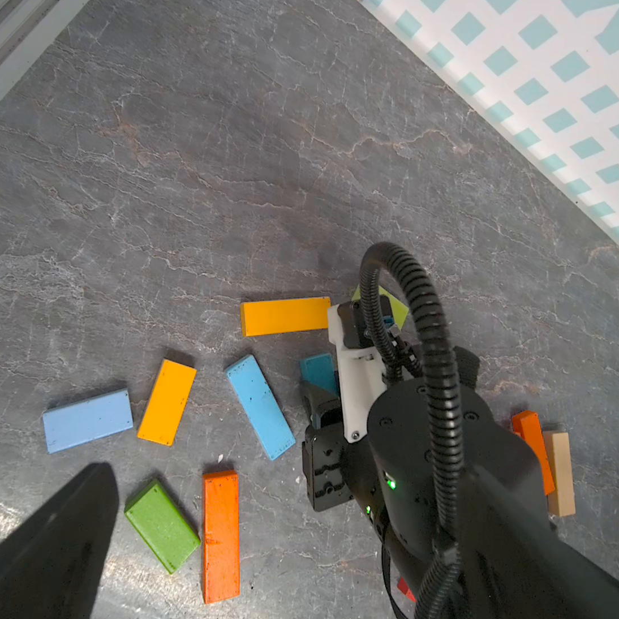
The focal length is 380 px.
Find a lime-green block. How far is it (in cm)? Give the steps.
Pixel: (151, 512)
Endpoints: (139, 494), (187, 558)
Span in the image = √((187 − 139)² + (558 − 494)²) = 80 px
Actual span ≈ 6.3 cm
Distance from the camera = focal length × actual span ÷ span in the image = 380 × 6.3 ÷ 80 = 29.9 cm
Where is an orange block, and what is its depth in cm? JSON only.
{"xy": [219, 484], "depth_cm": 32.0}
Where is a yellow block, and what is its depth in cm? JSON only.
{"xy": [173, 382], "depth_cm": 31.8}
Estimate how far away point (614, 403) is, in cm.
54.3
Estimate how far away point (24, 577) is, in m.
0.065
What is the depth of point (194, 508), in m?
0.323
